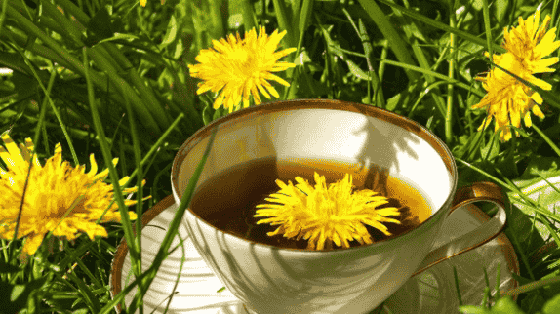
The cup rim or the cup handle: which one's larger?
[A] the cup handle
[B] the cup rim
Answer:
B
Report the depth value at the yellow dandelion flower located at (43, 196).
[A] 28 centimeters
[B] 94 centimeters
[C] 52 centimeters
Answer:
A
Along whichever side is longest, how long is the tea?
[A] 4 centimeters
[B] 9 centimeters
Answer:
B
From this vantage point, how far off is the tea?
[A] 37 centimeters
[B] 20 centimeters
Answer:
A
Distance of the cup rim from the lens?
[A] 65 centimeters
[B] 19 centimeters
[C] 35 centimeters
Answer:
C
